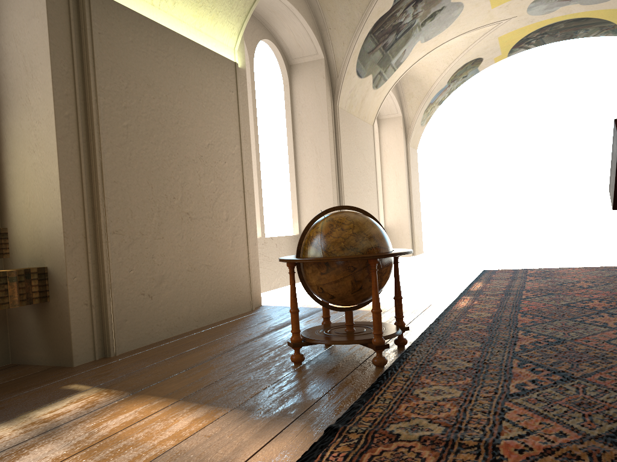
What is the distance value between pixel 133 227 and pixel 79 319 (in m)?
1.23

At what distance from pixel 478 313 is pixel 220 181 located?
4.08 m

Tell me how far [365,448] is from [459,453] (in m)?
0.49

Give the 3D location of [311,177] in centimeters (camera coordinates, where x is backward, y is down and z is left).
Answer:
(-1278, -155, -8)

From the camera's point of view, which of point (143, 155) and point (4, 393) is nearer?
point (4, 393)

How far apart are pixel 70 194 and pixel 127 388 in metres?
2.20

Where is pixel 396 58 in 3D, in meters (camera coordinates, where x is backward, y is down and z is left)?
(-14.68, -5.04, -2.41)

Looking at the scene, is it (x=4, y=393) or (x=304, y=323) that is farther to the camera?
(x=304, y=323)

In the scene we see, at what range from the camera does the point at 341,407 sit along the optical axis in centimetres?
365

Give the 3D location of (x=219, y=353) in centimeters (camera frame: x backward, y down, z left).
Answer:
(-559, 117, 93)

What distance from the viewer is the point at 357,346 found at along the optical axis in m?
5.48

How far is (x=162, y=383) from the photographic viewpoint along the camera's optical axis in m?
4.56

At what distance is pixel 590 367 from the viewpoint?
413 cm

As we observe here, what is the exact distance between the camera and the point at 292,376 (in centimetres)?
452

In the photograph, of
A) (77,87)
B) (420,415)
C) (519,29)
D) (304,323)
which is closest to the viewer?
(420,415)

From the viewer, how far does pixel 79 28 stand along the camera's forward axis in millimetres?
5698

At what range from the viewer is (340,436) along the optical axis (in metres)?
3.08

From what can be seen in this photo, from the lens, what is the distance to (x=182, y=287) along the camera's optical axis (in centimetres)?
696

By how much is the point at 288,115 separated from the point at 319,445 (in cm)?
1075

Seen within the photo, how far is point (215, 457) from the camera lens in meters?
2.96

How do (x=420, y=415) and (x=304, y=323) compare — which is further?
(x=304, y=323)

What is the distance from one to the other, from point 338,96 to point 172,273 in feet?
24.9

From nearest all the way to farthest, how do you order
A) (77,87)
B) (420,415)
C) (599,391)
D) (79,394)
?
(420,415) → (599,391) → (79,394) → (77,87)
